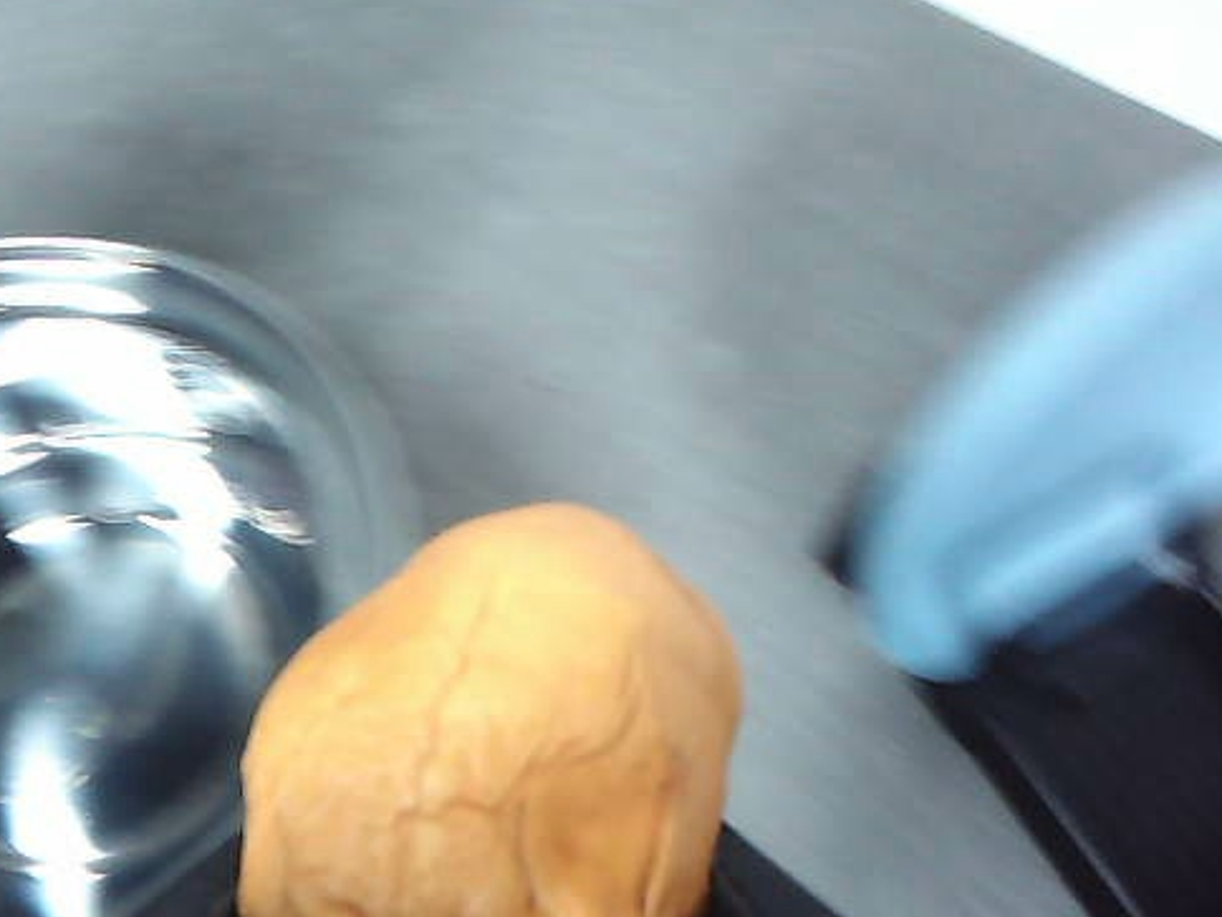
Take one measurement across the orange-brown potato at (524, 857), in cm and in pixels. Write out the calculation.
True size ≈ 4.3 cm
Endpoints: (245, 845), (707, 865)
Apparent size = sqrt((707 - 245)^2 + (865 - 845)^2) = 462 px
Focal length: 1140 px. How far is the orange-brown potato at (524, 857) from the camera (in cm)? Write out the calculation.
Depth = focal length * true size / apparent size = 1140 * 4.3 / 462 = 10.6 cm
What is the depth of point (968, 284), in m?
0.51
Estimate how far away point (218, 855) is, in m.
0.12
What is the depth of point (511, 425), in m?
0.49
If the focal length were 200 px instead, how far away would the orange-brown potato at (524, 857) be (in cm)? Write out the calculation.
Depth = focal length * true size / apparent size = 200 * 4.3 / 462 = 1.9 cm
